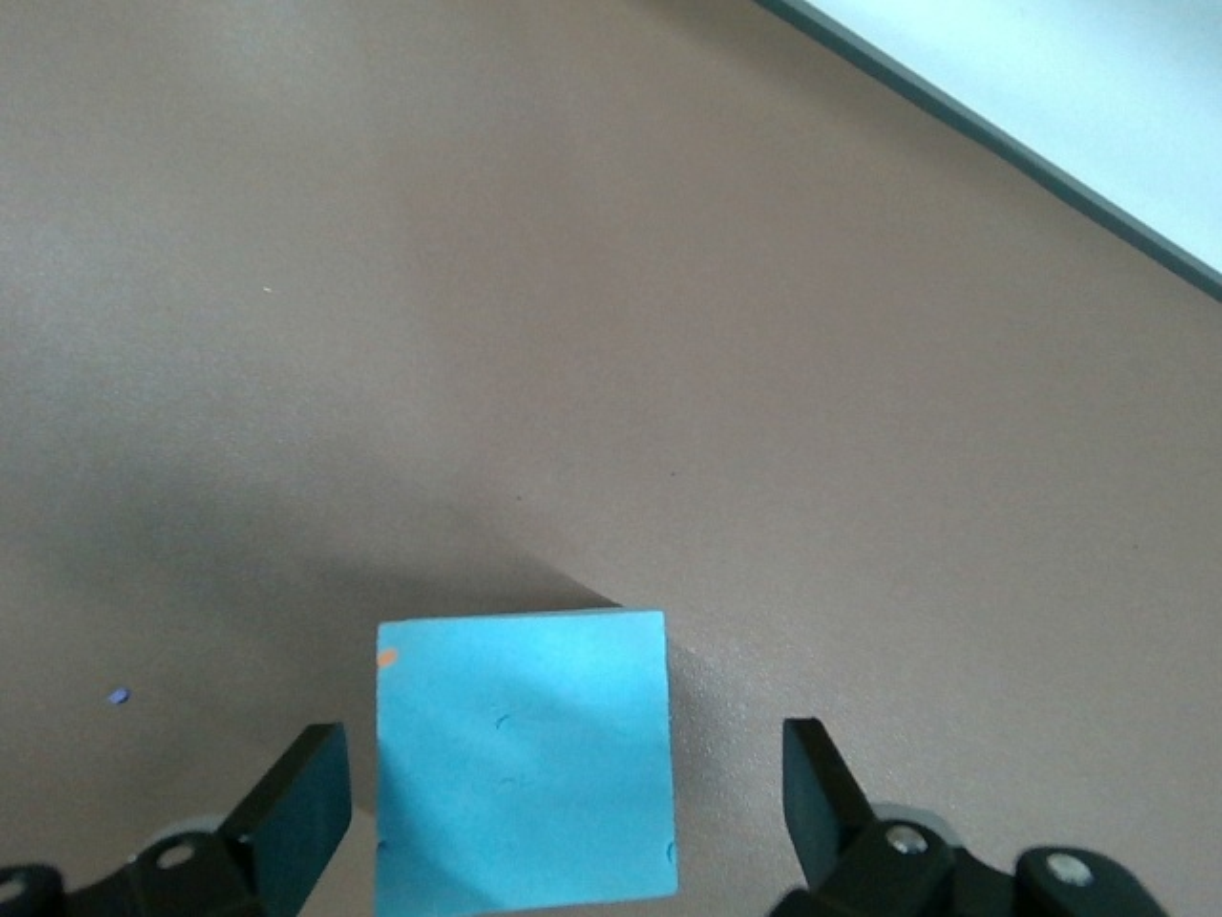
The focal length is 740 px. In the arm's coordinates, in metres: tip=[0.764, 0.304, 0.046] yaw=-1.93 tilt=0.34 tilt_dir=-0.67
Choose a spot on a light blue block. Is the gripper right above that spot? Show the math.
Light blue block: pixel (524, 725)
Where the gripper would land: (566, 730)
Offset right in the image ≈ -0.009 m
Offset up in the image ≈ 0.002 m
Image right, in the arm's axes = (cos(yaw), sin(yaw)) = (cos(-1.93), sin(-1.93)) = (-0.352, -0.936)
Image up, in the arm's axes = (-sin(yaw), cos(yaw)) = (0.936, -0.352)
Move = offset right × image right + offset up × image up = -0.009 × (-0.352, -0.936) + 0.002 × (0.936, -0.352) = (0.005, 0.008) m
New position = tip + move = (0.764, 0.304) + (0.005, 0.008) = (0.769, 0.312) m
Length of the move = √(0.005² + 0.008²) = 0.009 m
Lined up (within 0.02 m)? 0.009 < 0.02, so yes
